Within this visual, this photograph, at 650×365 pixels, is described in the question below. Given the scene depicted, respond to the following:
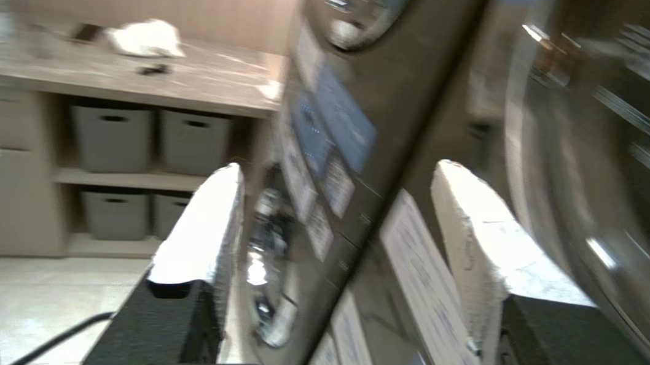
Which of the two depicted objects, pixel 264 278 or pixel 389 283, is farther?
pixel 264 278

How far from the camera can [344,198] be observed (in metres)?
0.755

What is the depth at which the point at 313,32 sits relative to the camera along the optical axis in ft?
3.020

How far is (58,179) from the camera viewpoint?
137.3 centimetres

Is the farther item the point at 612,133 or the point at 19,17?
the point at 19,17

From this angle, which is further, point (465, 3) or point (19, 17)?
point (19, 17)

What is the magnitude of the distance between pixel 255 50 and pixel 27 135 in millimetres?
923

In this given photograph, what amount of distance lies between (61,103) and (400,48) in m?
1.239

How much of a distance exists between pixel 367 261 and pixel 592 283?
1.124 feet

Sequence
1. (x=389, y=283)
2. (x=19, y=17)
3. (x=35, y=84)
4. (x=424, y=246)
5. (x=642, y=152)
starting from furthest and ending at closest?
(x=19, y=17) > (x=35, y=84) > (x=389, y=283) > (x=424, y=246) > (x=642, y=152)

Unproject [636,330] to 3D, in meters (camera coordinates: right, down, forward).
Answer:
(0.224, 0.107, 0.294)

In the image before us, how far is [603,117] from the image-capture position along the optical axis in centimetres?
33.0

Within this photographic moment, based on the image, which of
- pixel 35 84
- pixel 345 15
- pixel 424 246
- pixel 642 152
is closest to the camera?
pixel 642 152

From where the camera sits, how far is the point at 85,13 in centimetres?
145.2

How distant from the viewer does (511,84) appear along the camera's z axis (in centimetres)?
39.6

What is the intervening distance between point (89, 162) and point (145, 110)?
1.010 ft

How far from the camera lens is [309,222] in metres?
0.910

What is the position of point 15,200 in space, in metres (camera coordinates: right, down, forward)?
(-1.099, 0.063, 1.349)

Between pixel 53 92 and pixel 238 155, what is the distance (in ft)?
2.562

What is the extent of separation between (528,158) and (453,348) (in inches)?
8.33

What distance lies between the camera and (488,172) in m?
0.410

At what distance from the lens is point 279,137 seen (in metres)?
1.156

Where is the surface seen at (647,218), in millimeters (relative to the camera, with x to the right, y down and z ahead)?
(238, 26, 303)
